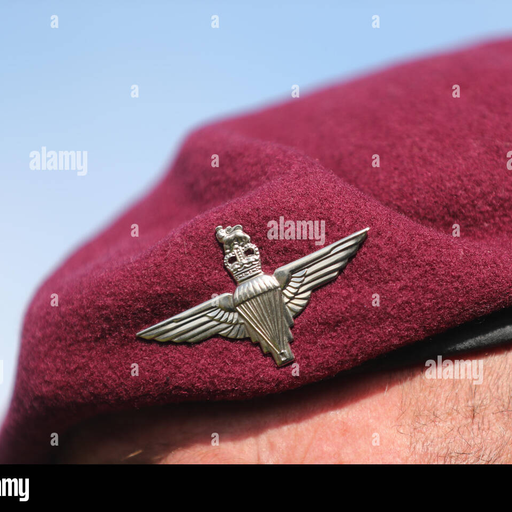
What's the length of the vector from the silver cap badge at pixel (258, 296) to the badge wing at pixel (199, 322)?
Just about 1.9 centimetres.
Estimate the true distance between the point at (157, 308) and the point at (57, 309).
About 3.5 centimetres, straight-line.
What is the depth value of the badge wing at pixel (199, 322)?
Maybe 24.2 centimetres.
Is the point at (157, 308) at less than 10 centimetres from the camera?
No.
Estimate the true distance between the point at (310, 189) and the point at (82, 354).
My estimate is 8.4 centimetres.
Find the depth of the silver cap badge at pixel (258, 296).
23.9 centimetres or so.
